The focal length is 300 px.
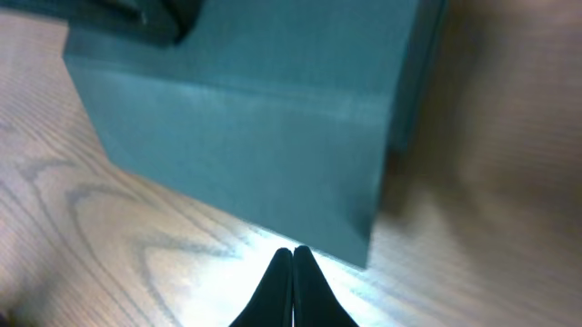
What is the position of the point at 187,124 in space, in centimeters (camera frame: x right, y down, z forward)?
(-4.8, -1.8, 14.2)

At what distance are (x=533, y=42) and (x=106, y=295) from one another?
35.1cm

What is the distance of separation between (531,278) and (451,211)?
0.141 feet

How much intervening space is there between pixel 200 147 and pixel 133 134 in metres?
0.055

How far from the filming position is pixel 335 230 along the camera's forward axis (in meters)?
0.129

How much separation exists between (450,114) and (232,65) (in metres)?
0.117

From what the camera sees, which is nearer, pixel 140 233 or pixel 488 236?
pixel 488 236

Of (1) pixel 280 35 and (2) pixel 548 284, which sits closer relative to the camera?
(1) pixel 280 35

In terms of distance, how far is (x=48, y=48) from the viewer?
35.7 cm

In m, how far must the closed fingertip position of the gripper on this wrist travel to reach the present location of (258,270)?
0.109

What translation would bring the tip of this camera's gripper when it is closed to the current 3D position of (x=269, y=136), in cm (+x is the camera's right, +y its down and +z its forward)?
(-0.7, -4.5, 2.4)

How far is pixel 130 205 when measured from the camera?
25.8 cm

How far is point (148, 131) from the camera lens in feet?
0.531

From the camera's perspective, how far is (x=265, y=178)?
134 mm

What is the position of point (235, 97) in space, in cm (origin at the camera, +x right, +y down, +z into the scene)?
(-2.1, -2.6, 11.8)

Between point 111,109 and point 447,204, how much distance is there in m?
0.194

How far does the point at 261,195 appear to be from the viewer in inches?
5.60

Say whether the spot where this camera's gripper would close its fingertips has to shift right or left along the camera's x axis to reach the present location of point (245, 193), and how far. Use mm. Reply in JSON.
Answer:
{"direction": "left", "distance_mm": 21}

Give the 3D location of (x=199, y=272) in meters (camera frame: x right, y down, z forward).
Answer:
(-0.065, 0.081, 0.216)

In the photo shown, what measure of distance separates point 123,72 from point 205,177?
6.7cm

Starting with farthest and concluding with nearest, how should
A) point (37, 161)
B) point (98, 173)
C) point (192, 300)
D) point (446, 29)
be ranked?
point (37, 161), point (98, 173), point (192, 300), point (446, 29)

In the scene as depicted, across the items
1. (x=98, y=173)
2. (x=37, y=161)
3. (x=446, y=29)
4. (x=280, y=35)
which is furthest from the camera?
(x=37, y=161)

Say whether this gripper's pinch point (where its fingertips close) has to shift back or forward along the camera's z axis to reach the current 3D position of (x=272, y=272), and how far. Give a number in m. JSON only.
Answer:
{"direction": "back", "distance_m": 0.018}

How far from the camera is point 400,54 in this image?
91 millimetres

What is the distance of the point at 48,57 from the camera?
35.4 cm

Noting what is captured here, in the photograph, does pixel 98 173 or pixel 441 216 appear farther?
pixel 98 173

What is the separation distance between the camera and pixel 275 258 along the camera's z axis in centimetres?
8.5
